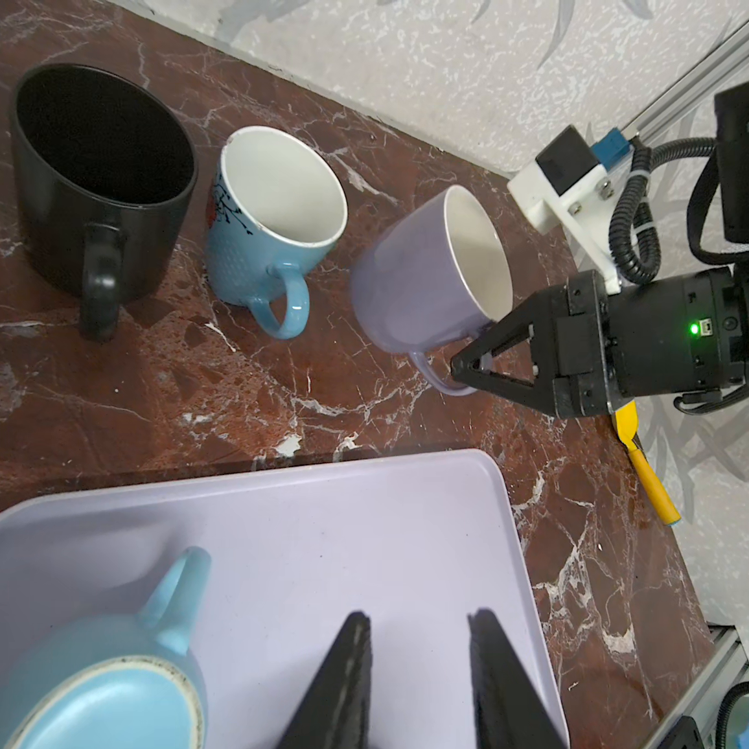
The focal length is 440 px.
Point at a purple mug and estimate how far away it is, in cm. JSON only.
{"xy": [430, 279], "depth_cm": 26.0}
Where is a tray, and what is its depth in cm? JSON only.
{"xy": [391, 538], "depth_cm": 35.1}
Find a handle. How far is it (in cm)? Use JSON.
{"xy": [166, 617], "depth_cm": 17.9}
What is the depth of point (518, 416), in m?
0.510
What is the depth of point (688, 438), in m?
0.693
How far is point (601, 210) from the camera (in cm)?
23.9
